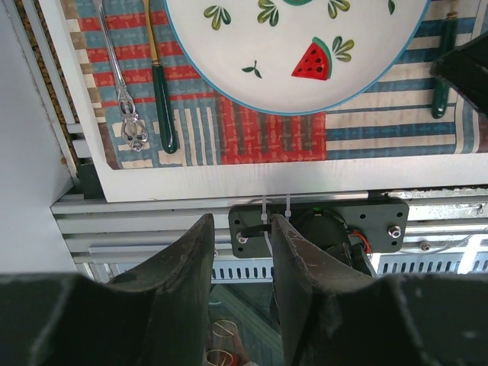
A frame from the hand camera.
Which way should the camera pan to push the silver fork at (133, 131) out of the frame as quickly as possible: left or right?

right

Imagine arms parked at each side of the frame. Which arm, left or right, would need to stretch more to reach the silver fork at (133, 131)?

right

Which half of the photo, right or left, would you crop off to keep the dark green handle at (163, 104)?

right

If the dark green handle at (163, 104) slid sideways at a constant speed, which way, right or left, would get it out of the photo sooner?

left

